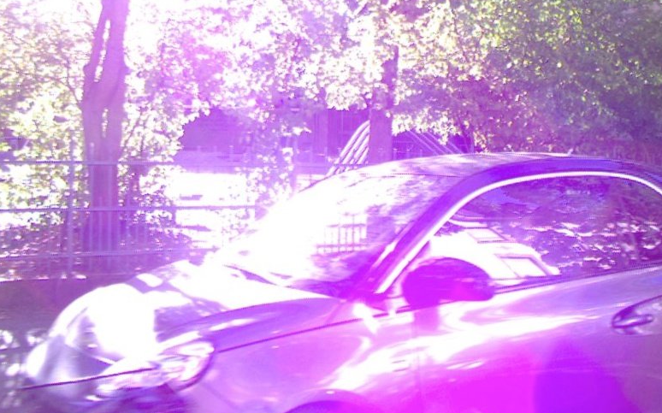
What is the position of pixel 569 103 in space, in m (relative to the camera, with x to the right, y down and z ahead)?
(2.72, -1.15, 9.82)

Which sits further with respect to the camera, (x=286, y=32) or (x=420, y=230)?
(x=286, y=32)

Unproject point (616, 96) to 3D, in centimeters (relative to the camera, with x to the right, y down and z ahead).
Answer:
(367, -138, 1108)

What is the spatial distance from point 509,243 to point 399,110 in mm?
6640

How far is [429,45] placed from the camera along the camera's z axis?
378 inches

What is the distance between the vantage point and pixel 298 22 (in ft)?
27.5

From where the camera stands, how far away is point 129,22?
919cm

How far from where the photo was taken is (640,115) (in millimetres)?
11776

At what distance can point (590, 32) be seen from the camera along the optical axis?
33.2ft

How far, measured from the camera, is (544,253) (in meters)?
3.92

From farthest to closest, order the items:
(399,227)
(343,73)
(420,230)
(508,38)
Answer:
1. (508,38)
2. (343,73)
3. (420,230)
4. (399,227)

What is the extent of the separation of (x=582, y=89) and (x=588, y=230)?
5.06 metres

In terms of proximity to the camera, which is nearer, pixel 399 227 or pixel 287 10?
pixel 399 227

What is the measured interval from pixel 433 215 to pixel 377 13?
20.5 ft

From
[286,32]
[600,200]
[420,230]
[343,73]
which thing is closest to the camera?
[420,230]

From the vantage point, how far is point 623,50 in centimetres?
1099

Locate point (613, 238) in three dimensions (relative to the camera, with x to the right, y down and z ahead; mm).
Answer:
(1235, 126, 3819)

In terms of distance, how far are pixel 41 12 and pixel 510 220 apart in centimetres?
701

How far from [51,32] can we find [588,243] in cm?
574

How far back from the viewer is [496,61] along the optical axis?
9.27 metres

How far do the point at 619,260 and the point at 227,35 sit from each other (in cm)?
716

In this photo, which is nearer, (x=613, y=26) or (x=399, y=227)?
(x=399, y=227)

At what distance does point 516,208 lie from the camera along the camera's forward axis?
12.9 feet
